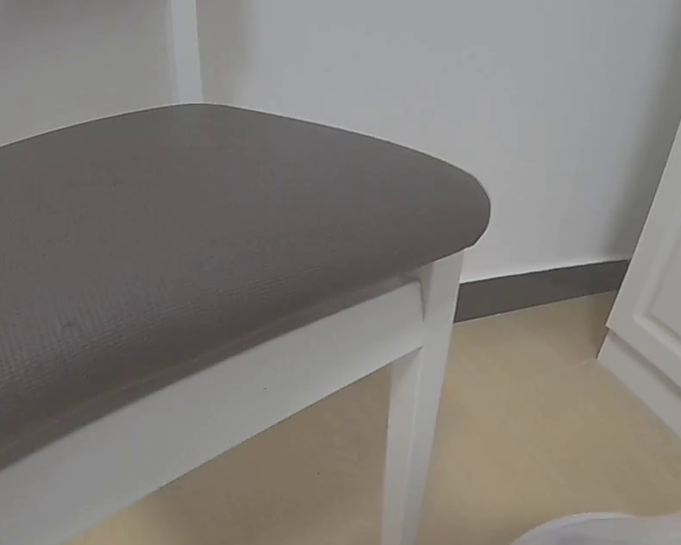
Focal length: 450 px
The estimated depth of the spot at pixel (551,483) from the camera is 52.7 cm.
The spot at pixel (544,405) appears at a camera distance of 66.7 cm.
Along the camera's viewing axis, the spot at pixel (238,496) is 53.4 cm out.
The spot at pixel (70,92) appears at a camera distance of 49.3 cm.
The actual distance between the spot at pixel (304,342) and the spot at pixel (544,405) is close to 61.8 cm.
Measured from the camera, the closer of the spot at pixel (156,64) and the spot at pixel (304,342) is the spot at pixel (304,342).
